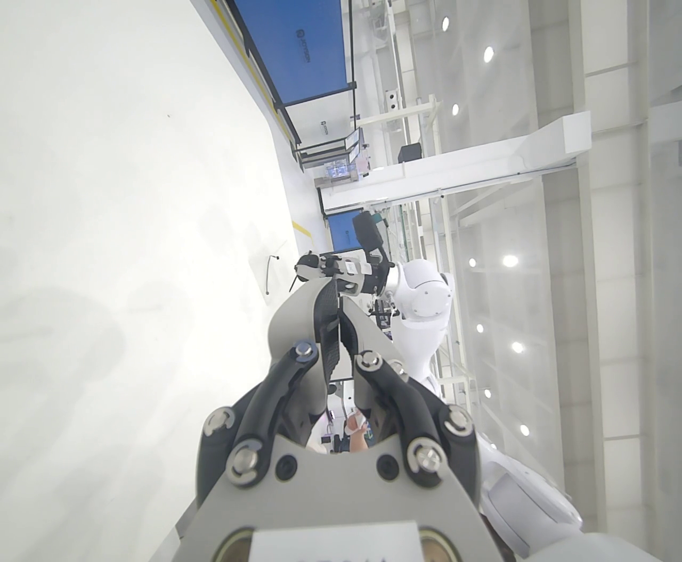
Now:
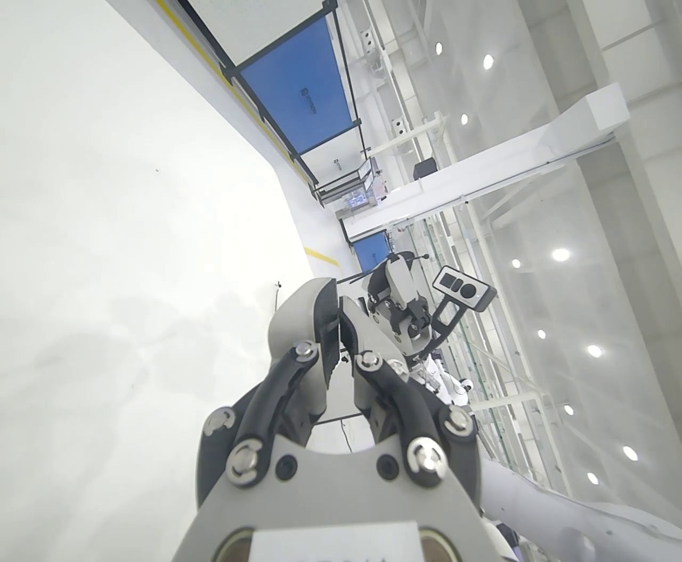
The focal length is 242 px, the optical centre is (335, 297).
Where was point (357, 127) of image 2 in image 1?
[351, 91]
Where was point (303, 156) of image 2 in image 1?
[289, 109]
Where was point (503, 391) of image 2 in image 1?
[439, 374]
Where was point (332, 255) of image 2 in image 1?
[305, 225]
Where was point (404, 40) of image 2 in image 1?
[412, 3]
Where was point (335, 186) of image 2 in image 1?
[318, 151]
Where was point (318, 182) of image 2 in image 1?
[301, 142]
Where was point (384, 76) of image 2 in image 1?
[386, 38]
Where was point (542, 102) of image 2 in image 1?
[526, 112]
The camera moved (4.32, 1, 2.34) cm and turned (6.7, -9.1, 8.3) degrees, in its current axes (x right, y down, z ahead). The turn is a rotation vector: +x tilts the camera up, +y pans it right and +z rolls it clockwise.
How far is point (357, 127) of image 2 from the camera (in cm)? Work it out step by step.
Same point in image 1: (351, 91)
Lens distortion: small
Without the rotation = (351, 91) rotated by (-6.7, 9.1, -8.3) degrees = (361, 131)
Parallax in x = 361 - 357 = 4 px, too small to triangulate
Depth by eye ≈ 274.2 cm
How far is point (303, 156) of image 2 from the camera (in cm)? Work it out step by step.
Same point in image 1: (289, 109)
Lens distortion: small
Without the rotation = (289, 109) rotated by (-6.7, 9.1, -8.3) degrees = (308, 159)
Parallax in x = 308 - 303 = 5 px, too small to triangulate
Depth by eye ≈ 295.9 cm
